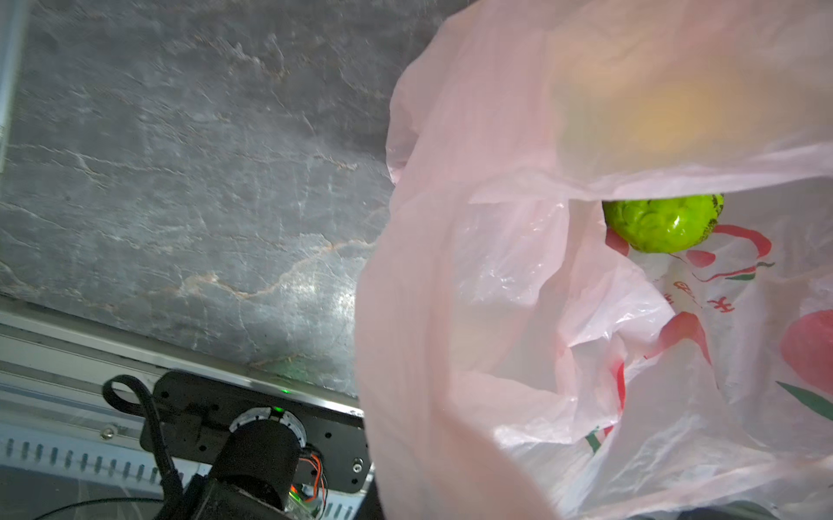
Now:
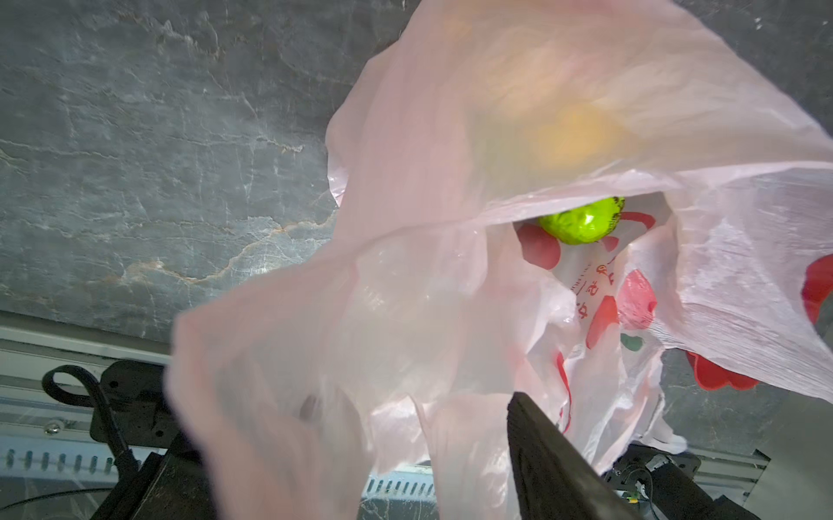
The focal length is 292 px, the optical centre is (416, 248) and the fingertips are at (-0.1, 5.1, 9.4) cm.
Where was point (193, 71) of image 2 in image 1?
[258, 91]
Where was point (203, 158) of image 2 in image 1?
[262, 175]
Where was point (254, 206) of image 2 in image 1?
[307, 223]
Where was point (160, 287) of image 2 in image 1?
[213, 300]
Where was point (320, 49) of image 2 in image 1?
[380, 67]
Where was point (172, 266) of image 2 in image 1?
[226, 280]
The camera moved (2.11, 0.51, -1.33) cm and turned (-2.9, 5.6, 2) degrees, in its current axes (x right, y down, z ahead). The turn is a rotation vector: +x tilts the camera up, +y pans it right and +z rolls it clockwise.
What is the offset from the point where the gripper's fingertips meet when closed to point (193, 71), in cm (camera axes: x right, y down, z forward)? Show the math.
In image 1: (258, 91)
Lens distortion: small, but non-square pixels can throw off triangulation
Depth by eye ~ 21.4 cm
Right of the camera ~ -16.5 cm
Down from the camera ~ -12.1 cm
Offset = (right, down, depth) - fingertips = (-16.5, -12.1, 21.4) - (-0.1, 5.1, 9.4) = (-16.4, -17.2, 12.0) cm
Is that point where the fingertips would close? no
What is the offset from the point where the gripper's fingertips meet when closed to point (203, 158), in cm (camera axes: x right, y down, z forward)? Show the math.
In image 1: (262, 175)
Lens distortion: small
Without the rotation = (262, 175) rotated by (2.9, -5.6, -2) degrees = (218, 161)
Parallax in x = 218 - 203 = 15 px
Pixels from centre = 218 - 416 = -198 px
Depth = (focal length * move right - pixels from centre * move ahead) / parallax = (292 * 2.11 - (-198) * (-1.33)) / 15 = (616.12 - 263.34) / 15 = 352.78 / 15 = 23.5 cm
Right of the camera ~ -17.2 cm
Down from the camera ~ -6.8 cm
Offset = (right, down, depth) - fingertips = (-17.2, -6.8, 23.5) - (-0.1, 5.1, 9.4) = (-17.1, -11.9, 14.1) cm
Is that point where the fingertips would close? no
